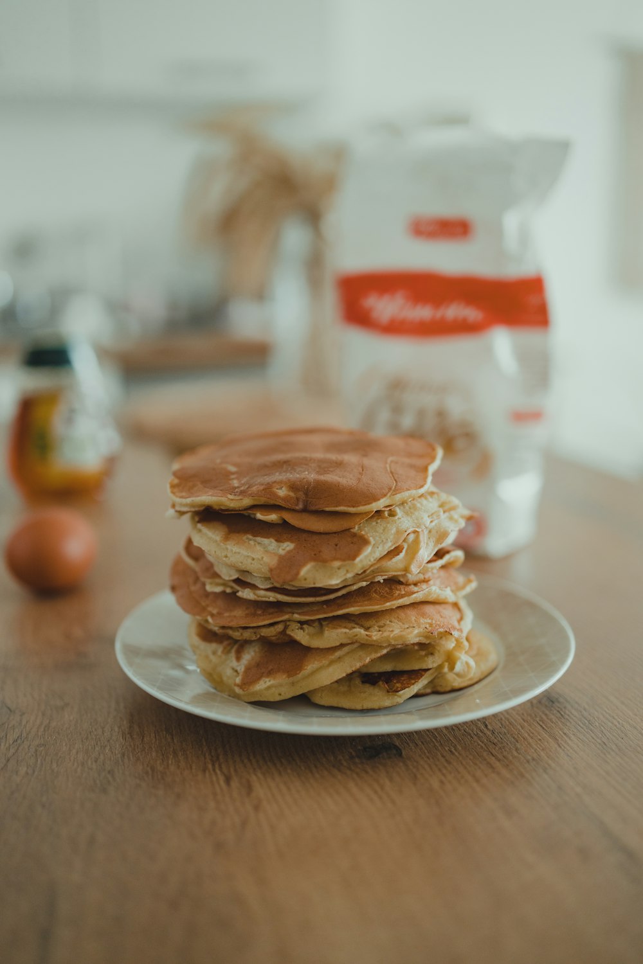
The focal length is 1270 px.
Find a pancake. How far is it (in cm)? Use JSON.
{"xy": [317, 609], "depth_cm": 55.5}
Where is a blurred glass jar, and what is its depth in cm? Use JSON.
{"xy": [62, 420], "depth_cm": 93.5}
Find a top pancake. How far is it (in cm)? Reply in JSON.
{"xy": [304, 470], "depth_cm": 58.0}
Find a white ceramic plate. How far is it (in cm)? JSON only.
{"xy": [494, 694], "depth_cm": 56.0}
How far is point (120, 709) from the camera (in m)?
0.593
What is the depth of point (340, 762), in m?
0.539
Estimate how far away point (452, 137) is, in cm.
78.8
